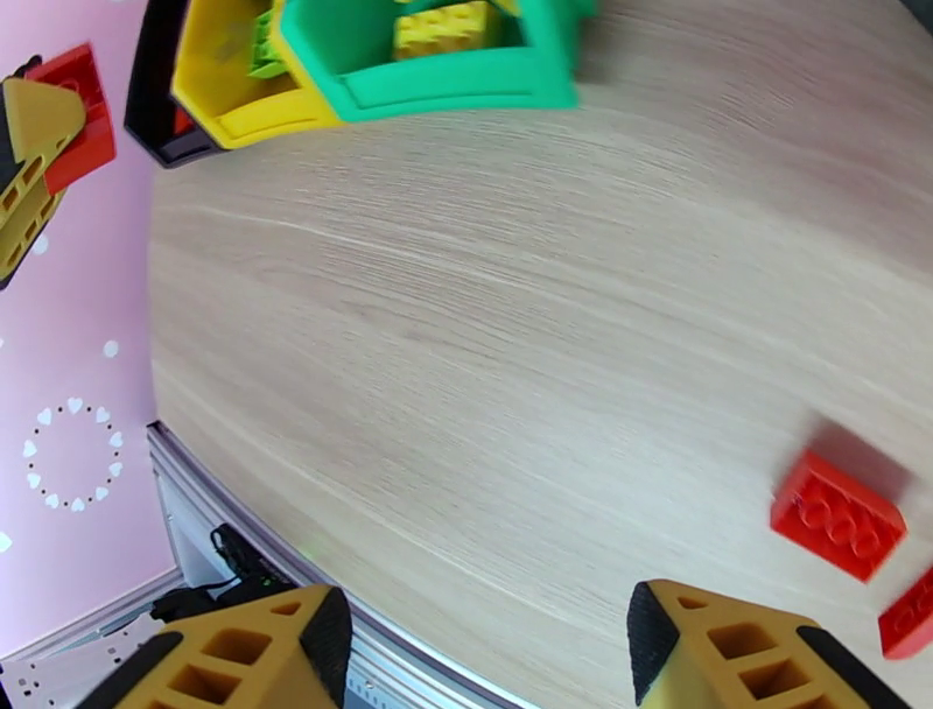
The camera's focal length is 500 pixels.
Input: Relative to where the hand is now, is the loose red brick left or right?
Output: right
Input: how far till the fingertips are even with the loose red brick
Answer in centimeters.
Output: 4.8
